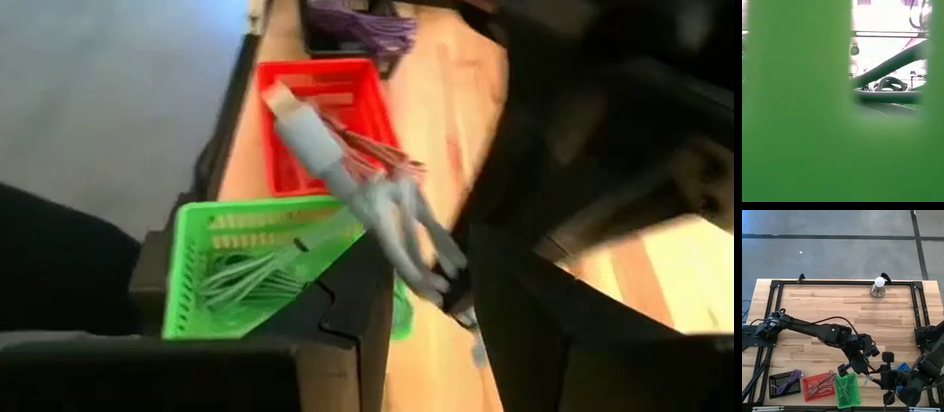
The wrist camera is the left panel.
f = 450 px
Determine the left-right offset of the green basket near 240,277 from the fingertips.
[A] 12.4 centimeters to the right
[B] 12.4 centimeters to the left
[B]
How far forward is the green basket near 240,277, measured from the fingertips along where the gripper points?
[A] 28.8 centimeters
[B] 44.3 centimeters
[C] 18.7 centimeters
[C]
